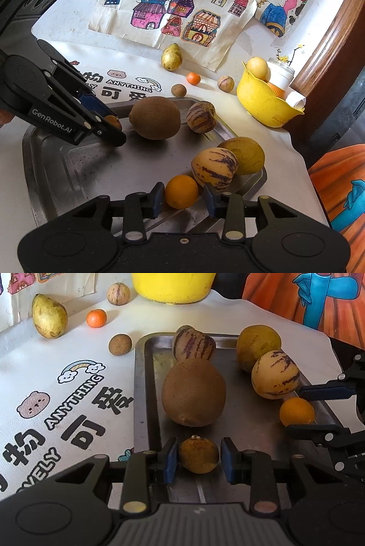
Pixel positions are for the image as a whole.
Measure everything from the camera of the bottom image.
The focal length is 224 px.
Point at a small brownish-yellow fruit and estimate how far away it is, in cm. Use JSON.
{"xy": [199, 457], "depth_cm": 14.0}
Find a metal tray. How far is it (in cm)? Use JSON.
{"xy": [143, 390], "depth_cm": 19.9}
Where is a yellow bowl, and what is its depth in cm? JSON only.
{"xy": [173, 278], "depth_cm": 35.9}
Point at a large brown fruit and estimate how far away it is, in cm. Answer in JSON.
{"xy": [193, 394], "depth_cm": 16.9}
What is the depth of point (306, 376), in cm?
29.2
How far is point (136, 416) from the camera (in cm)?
17.5
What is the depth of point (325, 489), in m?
0.06
